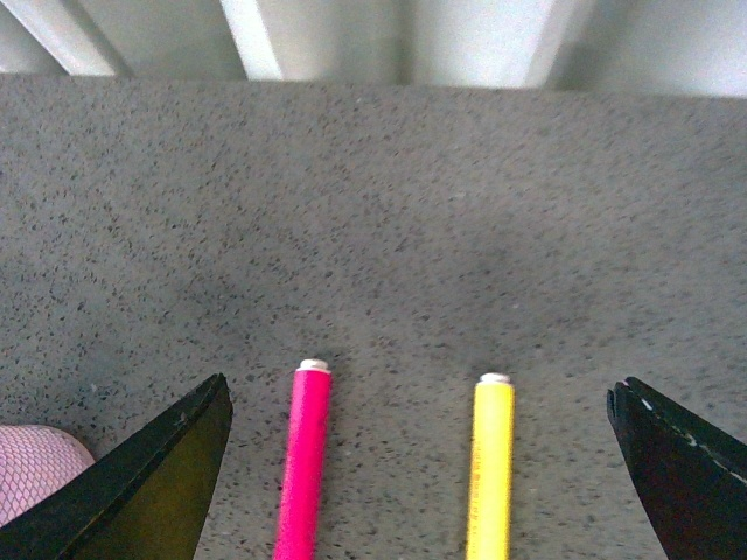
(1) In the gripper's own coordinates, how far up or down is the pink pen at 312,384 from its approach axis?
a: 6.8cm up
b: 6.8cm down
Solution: b
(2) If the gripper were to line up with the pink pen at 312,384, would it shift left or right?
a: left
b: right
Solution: a
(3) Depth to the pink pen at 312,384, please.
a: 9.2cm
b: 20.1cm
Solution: b
